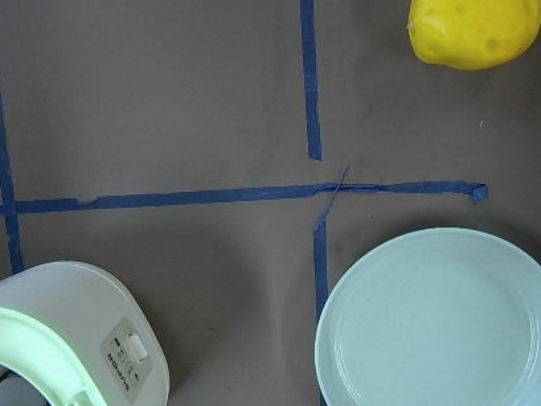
viewer distance to point (136, 106): 481 mm
farther item, point (222, 246) vs the small button at (132, 353): point (222, 246)
point (396, 61) camera distance: 465 mm
nearest pick (point (232, 151), point (139, 385)): point (139, 385)
point (283, 40) depth value: 468 mm
depth of point (31, 250): 503 mm
real distance the small button at (132, 353) to point (139, 385): 22 mm
